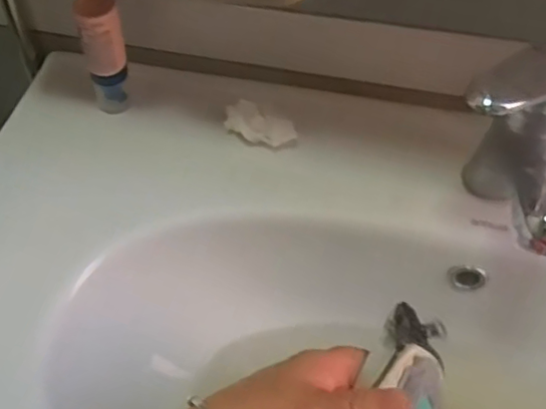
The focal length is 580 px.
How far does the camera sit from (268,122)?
493 mm

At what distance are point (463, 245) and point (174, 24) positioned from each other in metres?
0.352

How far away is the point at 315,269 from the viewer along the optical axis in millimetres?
501

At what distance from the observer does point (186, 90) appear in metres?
0.544

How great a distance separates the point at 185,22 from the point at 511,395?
1.507ft

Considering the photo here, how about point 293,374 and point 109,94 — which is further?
point 109,94

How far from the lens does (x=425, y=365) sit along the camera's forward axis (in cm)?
35.9

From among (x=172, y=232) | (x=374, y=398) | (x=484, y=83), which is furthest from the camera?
(x=172, y=232)

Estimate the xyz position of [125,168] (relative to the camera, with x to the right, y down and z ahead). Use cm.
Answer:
(-13.0, -3.1, 49.4)

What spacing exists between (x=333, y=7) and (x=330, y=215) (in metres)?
0.166

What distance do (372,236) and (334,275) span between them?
0.046 m

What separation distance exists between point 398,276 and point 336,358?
163mm

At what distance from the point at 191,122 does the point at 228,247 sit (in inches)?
5.02

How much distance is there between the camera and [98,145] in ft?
1.662

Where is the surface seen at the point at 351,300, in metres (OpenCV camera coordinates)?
(0.063, 0.083, 0.508)

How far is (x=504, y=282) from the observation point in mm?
488

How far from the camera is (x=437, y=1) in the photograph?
492 mm

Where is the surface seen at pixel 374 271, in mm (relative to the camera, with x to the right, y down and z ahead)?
(81, 57, 502)

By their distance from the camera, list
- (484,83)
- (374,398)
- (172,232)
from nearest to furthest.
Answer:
(374,398)
(484,83)
(172,232)

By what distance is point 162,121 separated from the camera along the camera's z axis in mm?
532

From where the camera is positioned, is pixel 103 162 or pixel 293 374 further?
pixel 103 162

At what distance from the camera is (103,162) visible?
49.6 centimetres

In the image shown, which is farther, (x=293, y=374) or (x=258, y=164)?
(x=258, y=164)
